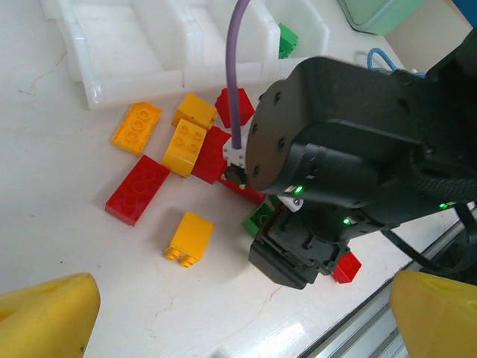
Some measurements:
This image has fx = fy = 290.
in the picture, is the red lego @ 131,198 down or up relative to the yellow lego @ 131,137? Down.
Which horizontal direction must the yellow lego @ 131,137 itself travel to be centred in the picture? Right.
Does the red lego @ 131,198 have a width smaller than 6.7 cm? Yep.
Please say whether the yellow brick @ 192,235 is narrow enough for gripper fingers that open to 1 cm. Nope.
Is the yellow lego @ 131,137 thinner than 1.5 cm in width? Nope.
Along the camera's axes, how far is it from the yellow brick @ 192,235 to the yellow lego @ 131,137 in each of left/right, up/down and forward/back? Left: 7.0 cm, up: 9.6 cm and forward: 3.6 cm.
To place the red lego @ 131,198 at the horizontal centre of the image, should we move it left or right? Right.
